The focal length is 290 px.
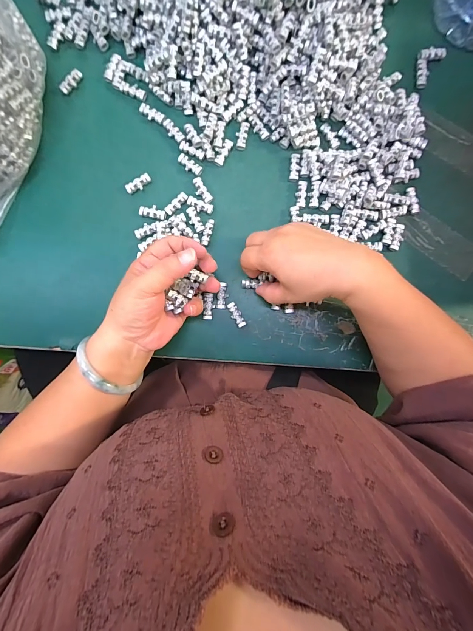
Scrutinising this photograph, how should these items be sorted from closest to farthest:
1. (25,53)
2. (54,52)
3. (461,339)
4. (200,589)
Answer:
1. (200,589)
2. (461,339)
3. (25,53)
4. (54,52)

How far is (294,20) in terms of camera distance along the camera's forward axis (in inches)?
11.66

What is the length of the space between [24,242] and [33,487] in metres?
0.25

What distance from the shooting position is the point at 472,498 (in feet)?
0.61

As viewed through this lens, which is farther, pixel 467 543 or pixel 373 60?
pixel 373 60

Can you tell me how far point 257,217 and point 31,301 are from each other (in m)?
0.27

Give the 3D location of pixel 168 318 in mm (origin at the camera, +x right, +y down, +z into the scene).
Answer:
(-66, 3, 280)

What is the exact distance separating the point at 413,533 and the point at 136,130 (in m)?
0.44

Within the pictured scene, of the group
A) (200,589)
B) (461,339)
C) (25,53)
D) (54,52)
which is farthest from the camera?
(54,52)

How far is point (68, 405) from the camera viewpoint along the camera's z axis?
0.858 feet

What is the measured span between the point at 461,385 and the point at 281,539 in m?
0.20

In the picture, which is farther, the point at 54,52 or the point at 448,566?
the point at 54,52

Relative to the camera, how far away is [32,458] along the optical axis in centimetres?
25.2

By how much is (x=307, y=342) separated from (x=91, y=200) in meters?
0.30

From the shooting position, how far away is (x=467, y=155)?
13.28 inches

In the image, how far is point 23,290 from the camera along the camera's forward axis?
1.061ft

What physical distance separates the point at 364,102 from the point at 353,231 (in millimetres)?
144

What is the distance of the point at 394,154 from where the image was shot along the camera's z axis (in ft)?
1.06

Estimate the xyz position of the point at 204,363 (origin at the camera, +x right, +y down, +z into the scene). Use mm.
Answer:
(-38, 58, 343)

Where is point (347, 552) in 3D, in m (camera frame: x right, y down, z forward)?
(0.063, 0.134, 0.163)

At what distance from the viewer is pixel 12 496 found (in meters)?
0.23

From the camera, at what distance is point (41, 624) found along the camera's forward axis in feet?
0.45

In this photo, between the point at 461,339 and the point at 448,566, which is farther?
the point at 461,339
